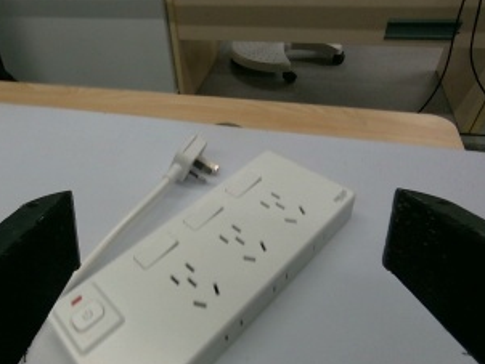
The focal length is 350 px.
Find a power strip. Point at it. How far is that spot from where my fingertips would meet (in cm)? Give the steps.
Where the fingertips would meet: pixel (227, 201), depth ≈ 11.2 cm
Power strip: pixel (159, 311), depth ≈ 20.2 cm
Ahead = object depth - fingertip depth = 20.2 - 11.2 = 9.0 cm
Right of the fingertips ≈ -3.2 cm
Down from the fingertips ≈ 7.0 cm
Straight-line distance = √(ahead² + right² + down²) = √(9.0² + (-3.2)² + 7.0²) = 11.8 cm
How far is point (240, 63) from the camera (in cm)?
185.2
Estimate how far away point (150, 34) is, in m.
1.410
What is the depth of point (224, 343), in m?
0.200
